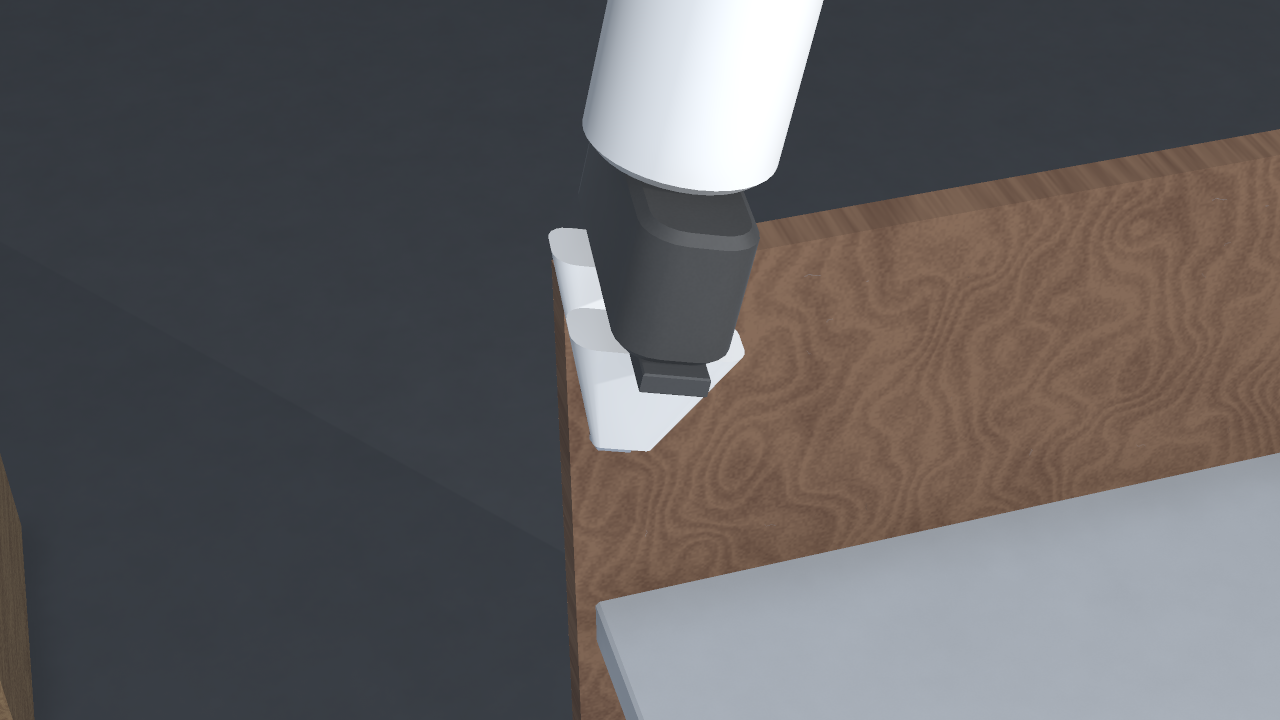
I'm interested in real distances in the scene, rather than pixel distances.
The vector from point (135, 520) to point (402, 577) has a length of 0.31 m.
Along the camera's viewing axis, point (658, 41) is 0.48 m out.
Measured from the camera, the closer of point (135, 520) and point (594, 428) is point (594, 428).
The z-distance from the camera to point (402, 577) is 2.07 m.
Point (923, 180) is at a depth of 2.63 m.
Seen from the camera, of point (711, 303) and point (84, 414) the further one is point (84, 414).
